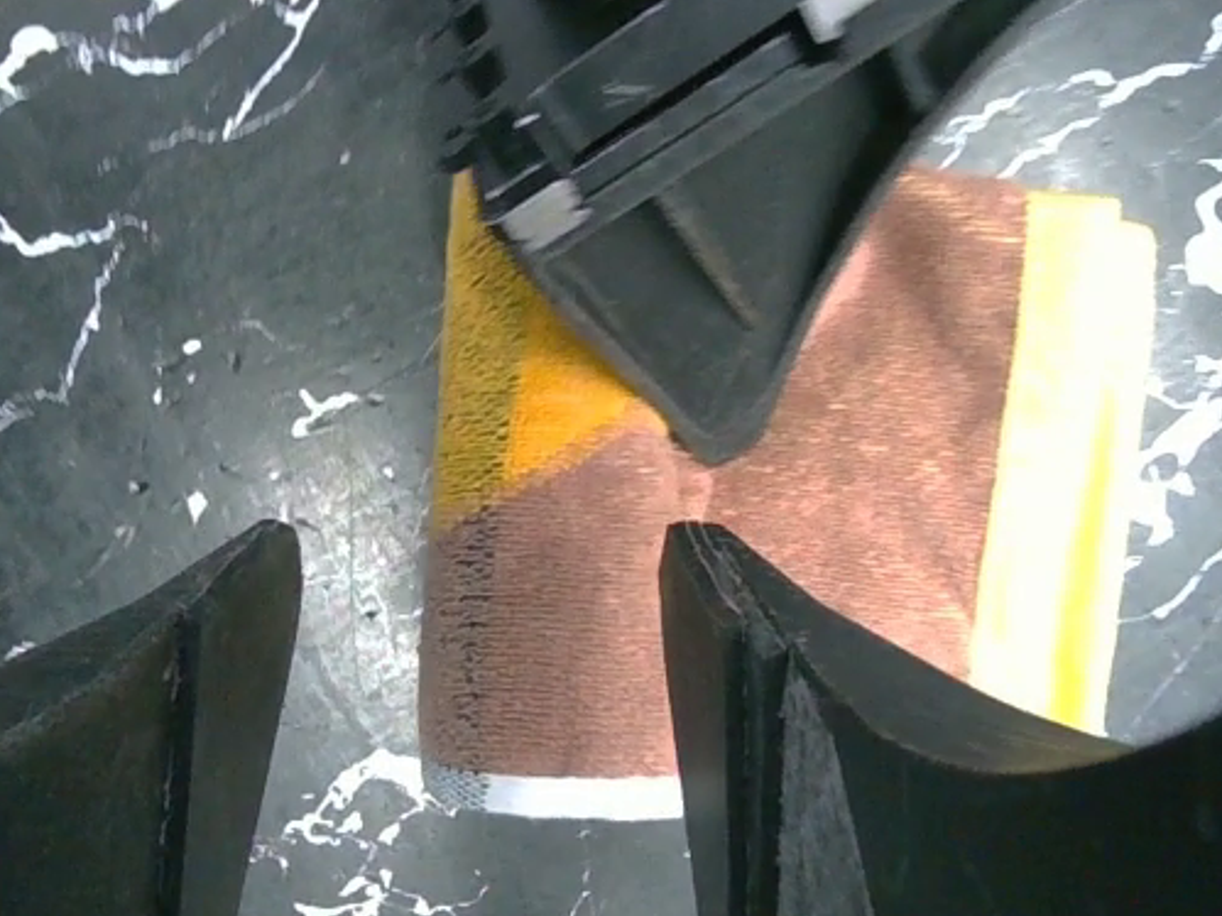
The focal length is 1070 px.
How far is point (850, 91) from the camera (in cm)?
15.7
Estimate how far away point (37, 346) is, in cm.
23.3
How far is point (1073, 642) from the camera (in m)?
0.208
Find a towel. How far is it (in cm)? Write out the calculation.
Location: (929, 483)
Endpoints: (434, 495), (1122, 495)
Span in the image = 1122 - 434 = 688 px
Physical span ≈ 13.5 cm
Depth = focal length × physical span / span in the image = 1070 × 13.5 / 688 = 21.0 cm
